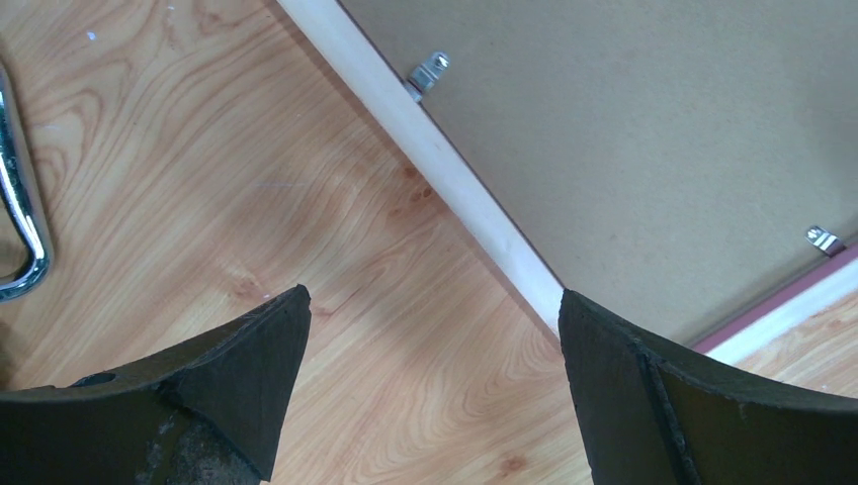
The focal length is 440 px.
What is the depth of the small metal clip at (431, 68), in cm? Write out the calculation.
Physical size ≈ 2.1 cm
Edges: (409, 93), (445, 53)
Apparent size = √((445 - 409)² + (93 - 53)²) = 54 px
Depth = focal length · physical size / apparent size = 440 · 2.1 / 54 = 17.1 cm
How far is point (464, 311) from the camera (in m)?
0.212
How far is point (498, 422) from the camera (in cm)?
23.8
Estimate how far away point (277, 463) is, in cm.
23.9
